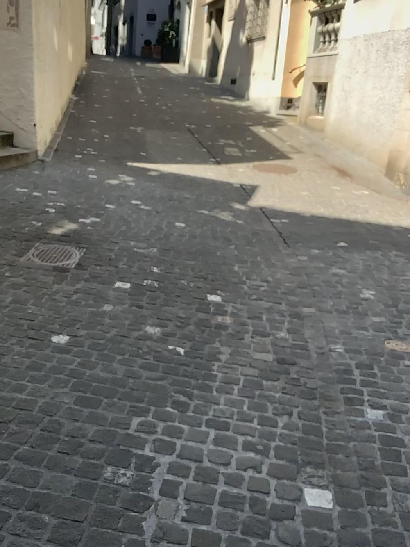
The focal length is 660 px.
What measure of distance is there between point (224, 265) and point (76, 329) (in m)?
1.74

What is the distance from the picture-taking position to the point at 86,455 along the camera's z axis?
2317 mm

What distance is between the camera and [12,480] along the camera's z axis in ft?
6.99

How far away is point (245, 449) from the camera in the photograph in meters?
2.49

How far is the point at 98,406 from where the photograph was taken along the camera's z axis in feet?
8.71

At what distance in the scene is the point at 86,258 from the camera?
4.54 meters

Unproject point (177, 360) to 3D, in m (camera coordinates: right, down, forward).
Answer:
(-0.13, 0.42, 3.18)

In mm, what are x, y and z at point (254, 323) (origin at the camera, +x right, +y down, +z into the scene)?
(289, 290, 3810)

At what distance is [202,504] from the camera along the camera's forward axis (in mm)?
2146

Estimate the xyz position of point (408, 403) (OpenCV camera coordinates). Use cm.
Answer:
(93, 59, 302)

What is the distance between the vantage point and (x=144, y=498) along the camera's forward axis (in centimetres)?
214

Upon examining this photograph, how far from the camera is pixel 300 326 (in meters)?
3.85

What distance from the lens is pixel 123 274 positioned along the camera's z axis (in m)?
4.32

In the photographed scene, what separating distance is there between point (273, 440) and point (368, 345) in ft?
4.23
